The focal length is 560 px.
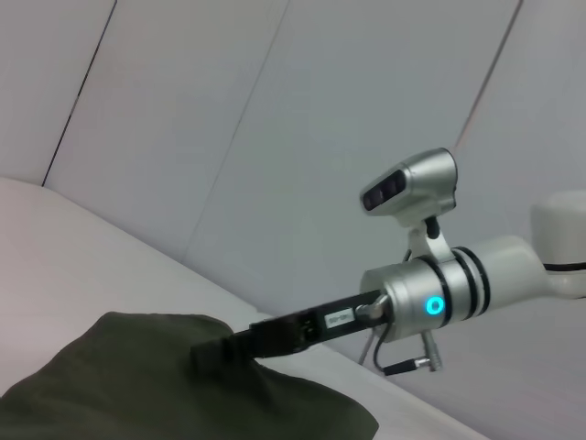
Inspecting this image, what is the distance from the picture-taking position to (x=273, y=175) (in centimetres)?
98.9

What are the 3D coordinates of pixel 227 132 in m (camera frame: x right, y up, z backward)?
(-0.112, 0.171, -1.039)

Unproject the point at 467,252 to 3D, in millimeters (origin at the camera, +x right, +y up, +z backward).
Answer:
(156, -25, -486)

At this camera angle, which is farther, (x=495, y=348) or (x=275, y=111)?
(x=275, y=111)

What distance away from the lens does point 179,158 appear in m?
1.080

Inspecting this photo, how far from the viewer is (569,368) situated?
29.88 inches

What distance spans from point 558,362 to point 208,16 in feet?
2.774

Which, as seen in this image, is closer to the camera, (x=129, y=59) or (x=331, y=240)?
(x=331, y=240)

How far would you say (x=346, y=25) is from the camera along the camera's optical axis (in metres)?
0.957

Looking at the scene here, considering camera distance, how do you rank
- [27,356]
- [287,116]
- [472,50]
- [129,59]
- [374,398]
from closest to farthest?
[27,356], [374,398], [472,50], [287,116], [129,59]

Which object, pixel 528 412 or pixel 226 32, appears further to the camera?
pixel 226 32

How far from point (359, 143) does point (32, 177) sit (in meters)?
0.695

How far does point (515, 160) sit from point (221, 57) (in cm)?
56.3

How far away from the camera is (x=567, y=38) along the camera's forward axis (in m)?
0.806

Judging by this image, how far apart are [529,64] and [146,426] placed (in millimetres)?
731

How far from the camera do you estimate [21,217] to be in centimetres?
86.3

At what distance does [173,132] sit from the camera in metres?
1.090

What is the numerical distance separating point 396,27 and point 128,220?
0.618m

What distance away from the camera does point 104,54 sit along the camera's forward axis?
1171 mm

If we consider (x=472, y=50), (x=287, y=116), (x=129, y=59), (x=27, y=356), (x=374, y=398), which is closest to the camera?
(x=27, y=356)

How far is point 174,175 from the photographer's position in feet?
3.544

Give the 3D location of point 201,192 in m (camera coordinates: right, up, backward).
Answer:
(-0.161, 0.059, -1.051)

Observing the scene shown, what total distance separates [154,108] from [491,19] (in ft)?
2.080
